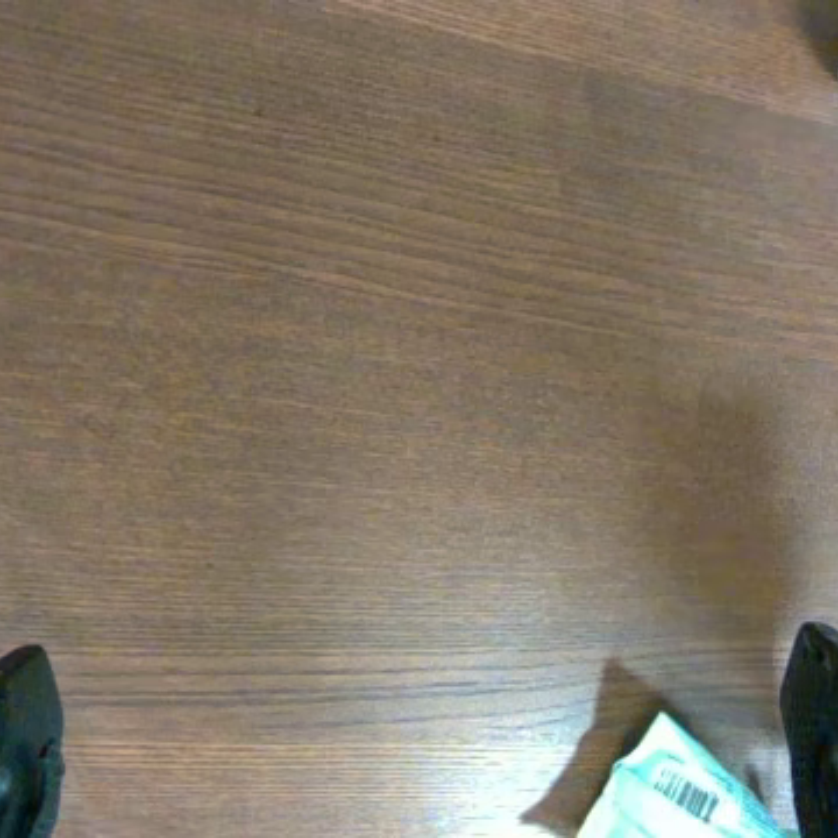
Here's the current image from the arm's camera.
Q: in the gripper's frame, how should the end effector translate to align with the barcode seen at (692, 799)?
A: right 12.2cm, down 20.9cm B: right 12.2cm, up 20.9cm C: left 12.2cm, down 20.9cm D: left 12.2cm, up 20.9cm
A
Determine if the end effector, advanced 9cm along its pointing direction, would still be short of the barcode seen at (692, 799).
A: No B: Yes
B
